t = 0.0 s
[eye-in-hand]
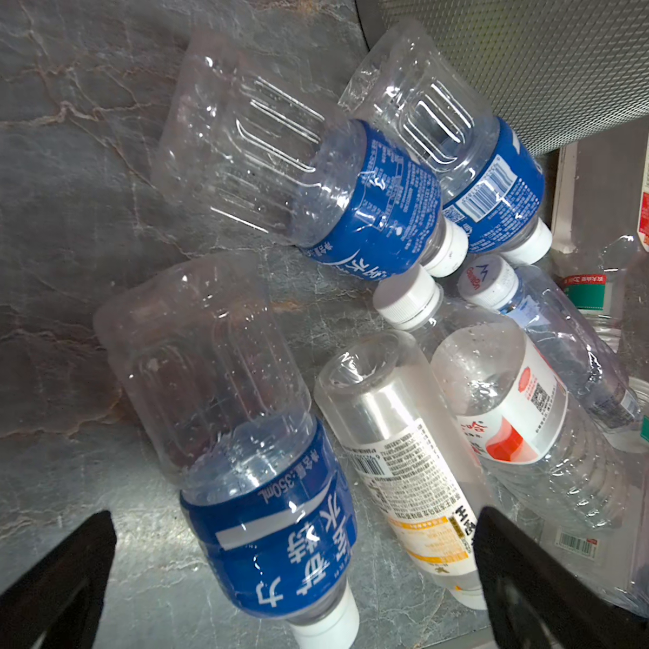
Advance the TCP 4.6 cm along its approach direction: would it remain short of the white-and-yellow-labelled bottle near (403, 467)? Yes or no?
yes

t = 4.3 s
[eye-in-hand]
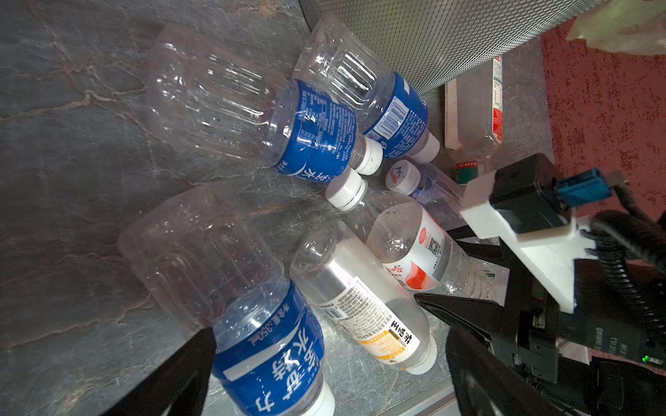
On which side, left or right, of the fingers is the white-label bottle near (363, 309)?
right

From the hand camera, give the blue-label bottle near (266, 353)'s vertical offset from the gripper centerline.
down 3 cm

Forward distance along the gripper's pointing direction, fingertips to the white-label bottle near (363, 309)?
around 6 cm

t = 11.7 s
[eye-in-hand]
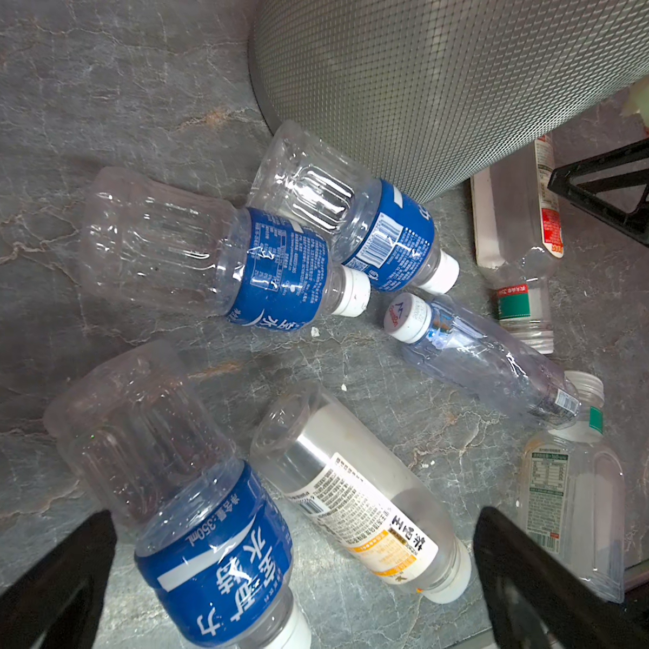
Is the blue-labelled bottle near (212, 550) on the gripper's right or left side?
left

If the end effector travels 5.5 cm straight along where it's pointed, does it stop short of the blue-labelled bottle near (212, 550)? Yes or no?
no

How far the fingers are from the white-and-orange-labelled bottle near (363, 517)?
around 12 cm

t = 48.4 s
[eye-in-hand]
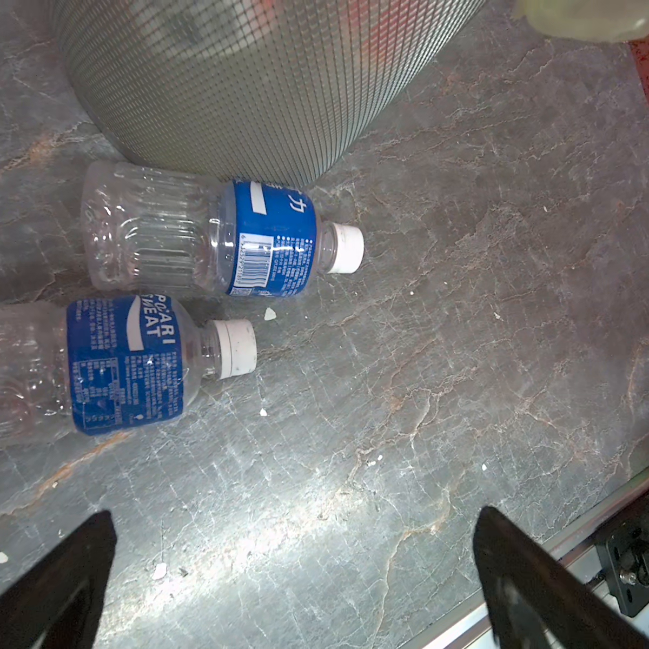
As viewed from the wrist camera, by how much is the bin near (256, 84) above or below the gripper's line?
up 10 cm

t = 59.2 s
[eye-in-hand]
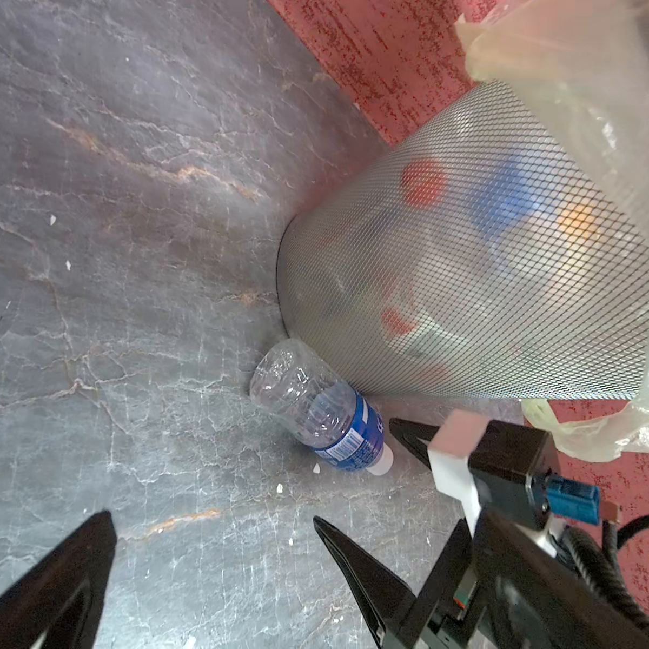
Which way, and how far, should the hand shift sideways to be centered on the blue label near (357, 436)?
right 6 cm

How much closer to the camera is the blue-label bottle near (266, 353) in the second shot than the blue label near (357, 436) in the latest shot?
19 cm

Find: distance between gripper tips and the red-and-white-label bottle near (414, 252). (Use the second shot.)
around 12 cm

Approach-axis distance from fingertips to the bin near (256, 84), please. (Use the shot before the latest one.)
around 12 cm

